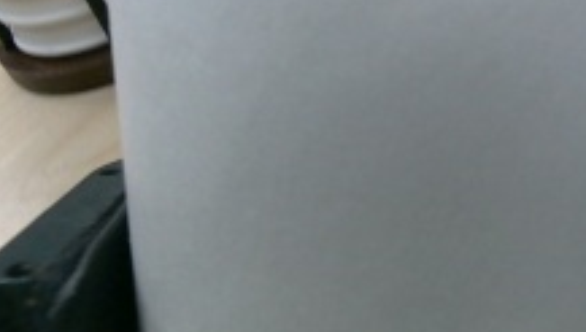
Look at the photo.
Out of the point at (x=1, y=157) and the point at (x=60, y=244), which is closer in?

The point at (x=60, y=244).

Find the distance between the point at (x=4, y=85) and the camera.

29.5 cm.

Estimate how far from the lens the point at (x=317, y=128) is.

5.7 cm.

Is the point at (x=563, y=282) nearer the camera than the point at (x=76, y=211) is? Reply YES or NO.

YES.

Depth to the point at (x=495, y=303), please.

5.9 cm.

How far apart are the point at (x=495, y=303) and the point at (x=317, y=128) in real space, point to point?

2.6 cm.

